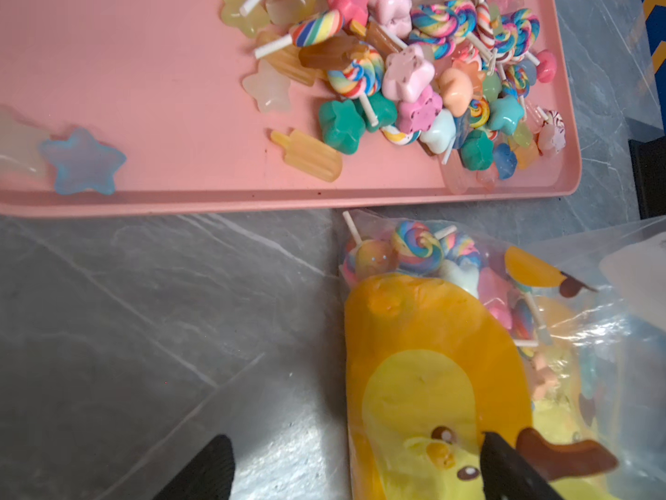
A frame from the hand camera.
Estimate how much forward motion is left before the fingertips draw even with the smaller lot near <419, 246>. Roughly 6.4 centimeters ahead of the tips.
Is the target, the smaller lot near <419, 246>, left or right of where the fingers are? I'd say right.
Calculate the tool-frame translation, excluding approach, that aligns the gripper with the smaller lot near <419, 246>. Shift 2.6 centimeters to the right and 3.7 centimeters up.
